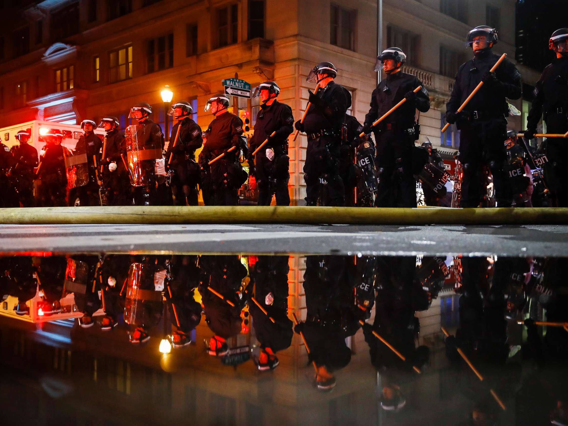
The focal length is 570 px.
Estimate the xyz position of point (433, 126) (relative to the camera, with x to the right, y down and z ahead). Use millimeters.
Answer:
(5918, -3410, 22383)

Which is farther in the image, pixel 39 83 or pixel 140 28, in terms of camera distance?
pixel 39 83

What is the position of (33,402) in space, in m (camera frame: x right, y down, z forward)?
(-0.34, 0.26, 0.77)

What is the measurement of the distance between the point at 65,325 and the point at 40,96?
2973 centimetres

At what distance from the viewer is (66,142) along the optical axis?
1488 centimetres

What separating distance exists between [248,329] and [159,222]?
4.63m

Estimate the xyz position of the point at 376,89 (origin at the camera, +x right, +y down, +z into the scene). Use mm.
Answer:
(1261, -1688, 7726)

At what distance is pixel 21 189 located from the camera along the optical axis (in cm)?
1372

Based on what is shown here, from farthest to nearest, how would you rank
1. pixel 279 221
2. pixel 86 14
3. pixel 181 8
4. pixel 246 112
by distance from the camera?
1. pixel 86 14
2. pixel 181 8
3. pixel 246 112
4. pixel 279 221

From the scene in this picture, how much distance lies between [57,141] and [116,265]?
1150 cm

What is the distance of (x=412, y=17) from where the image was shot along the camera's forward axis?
21450mm

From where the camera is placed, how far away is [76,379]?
85cm

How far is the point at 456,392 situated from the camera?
80cm

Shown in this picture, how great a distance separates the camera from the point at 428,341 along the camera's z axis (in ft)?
3.53

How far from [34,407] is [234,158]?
27.5ft

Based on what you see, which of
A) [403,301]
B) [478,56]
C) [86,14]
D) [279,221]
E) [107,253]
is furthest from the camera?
[86,14]

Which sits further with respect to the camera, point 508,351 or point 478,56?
point 478,56

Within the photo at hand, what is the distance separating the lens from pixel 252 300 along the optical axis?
1.60 meters

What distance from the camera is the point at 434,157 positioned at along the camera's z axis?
11769 millimetres

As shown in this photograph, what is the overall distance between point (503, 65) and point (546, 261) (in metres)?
4.82

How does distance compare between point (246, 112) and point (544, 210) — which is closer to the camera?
point (544, 210)

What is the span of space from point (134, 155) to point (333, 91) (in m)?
3.68

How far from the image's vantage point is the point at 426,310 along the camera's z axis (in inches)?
55.5
